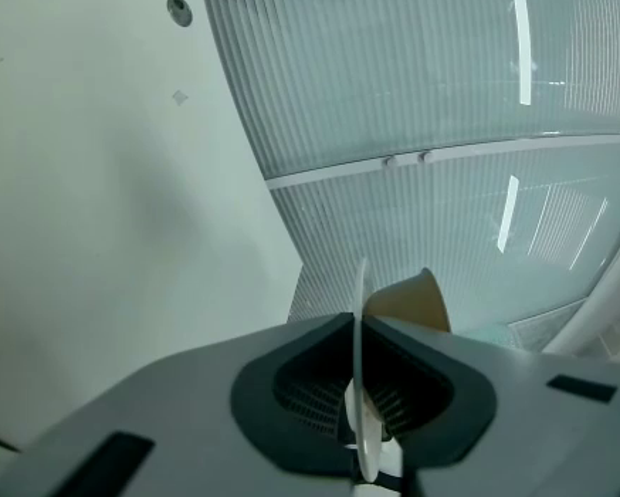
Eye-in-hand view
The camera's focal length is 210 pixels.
Seen from the camera, the spot at pixel (x=441, y=213) lies at a depth of 58.5 cm.
The distance between the lens and the spot at pixel (x=437, y=39) is 28.1 cm.
For the spot at pixel (x=485, y=188) versus the spot at pixel (x=488, y=105), closer to the camera is the spot at pixel (x=488, y=105).
Between the spot at pixel (x=460, y=297) and the spot at pixel (x=490, y=60), the greater distance from the camera belongs to the spot at pixel (x=460, y=297).
The camera's distance to the spot at pixel (x=346, y=165) comes out to 51.8 cm.
